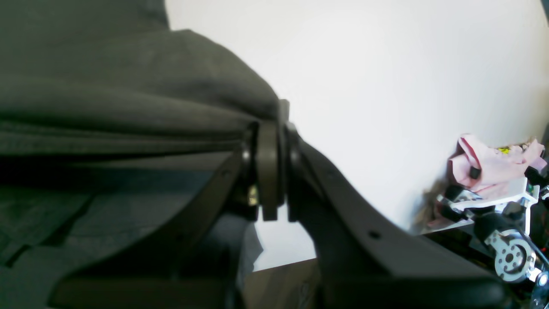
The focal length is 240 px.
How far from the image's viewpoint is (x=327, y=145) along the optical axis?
0.967 ft

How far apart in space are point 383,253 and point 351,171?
0.949 ft

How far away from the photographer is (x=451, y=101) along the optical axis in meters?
0.41

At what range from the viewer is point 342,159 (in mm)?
315

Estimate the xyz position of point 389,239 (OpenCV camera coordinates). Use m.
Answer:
(0.027, 0.020, 0.056)

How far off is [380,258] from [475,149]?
0.49 m

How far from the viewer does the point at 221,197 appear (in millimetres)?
72

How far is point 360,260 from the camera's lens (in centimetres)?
5.6

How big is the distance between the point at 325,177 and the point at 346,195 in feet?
0.03

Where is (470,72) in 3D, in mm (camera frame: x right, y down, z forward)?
(349, -146, 415)

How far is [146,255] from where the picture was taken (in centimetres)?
5.1

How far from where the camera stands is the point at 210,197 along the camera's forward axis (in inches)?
2.83

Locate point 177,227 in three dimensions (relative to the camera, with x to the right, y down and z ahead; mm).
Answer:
(-25, 18, 60)

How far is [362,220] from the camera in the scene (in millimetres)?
62

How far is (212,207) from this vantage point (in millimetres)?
67
